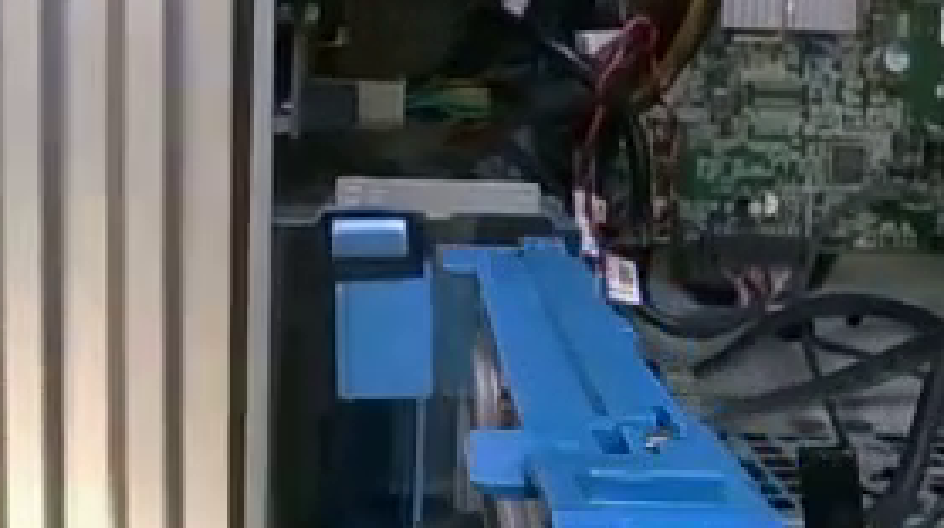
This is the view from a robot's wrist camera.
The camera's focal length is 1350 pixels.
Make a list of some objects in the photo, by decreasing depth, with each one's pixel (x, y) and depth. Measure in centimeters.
- black cable: [908, 357], 45.8 cm
- black cable: [698, 323], 45.0 cm
- black cable: [627, 137], 39.3 cm

